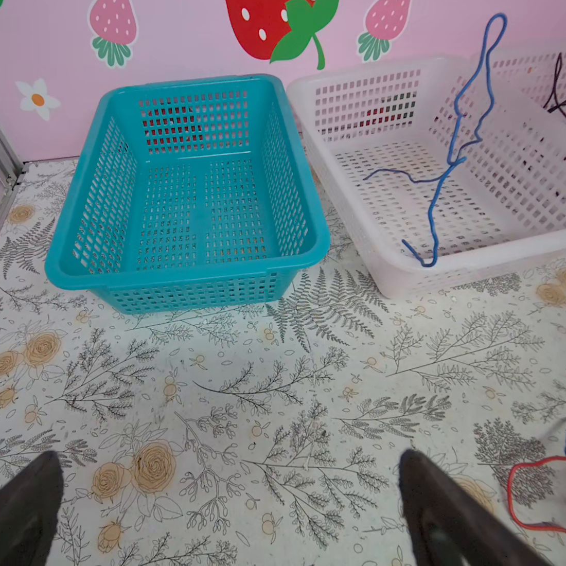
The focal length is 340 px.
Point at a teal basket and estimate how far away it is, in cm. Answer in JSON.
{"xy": [194, 224], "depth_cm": 48.1}
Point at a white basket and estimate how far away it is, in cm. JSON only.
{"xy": [537, 196], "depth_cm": 40.1}
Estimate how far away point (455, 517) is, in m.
0.070
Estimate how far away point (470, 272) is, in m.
0.351
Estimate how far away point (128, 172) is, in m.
0.512
